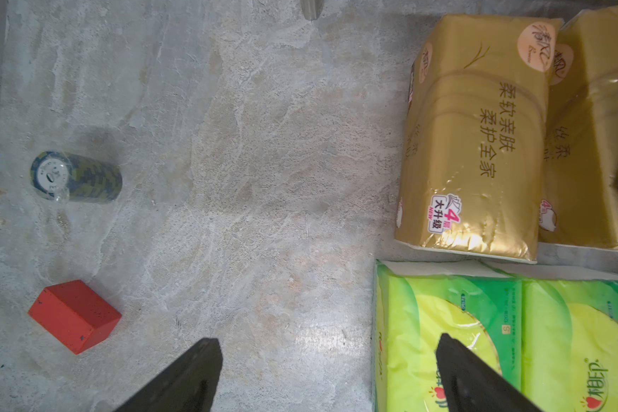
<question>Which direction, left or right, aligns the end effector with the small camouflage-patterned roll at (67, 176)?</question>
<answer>left</answer>
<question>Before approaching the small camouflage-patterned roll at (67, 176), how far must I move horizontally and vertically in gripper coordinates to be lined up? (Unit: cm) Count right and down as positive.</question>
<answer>(-21.3, -2.5)</answer>
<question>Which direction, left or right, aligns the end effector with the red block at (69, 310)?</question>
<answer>left</answer>
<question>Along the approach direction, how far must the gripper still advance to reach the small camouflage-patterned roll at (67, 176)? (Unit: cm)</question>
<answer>12.0</answer>
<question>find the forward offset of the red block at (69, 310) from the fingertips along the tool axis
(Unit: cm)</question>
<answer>8.6</answer>
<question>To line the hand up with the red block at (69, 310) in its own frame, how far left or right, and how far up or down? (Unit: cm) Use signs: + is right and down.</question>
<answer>(-22.9, 7.9)</answer>
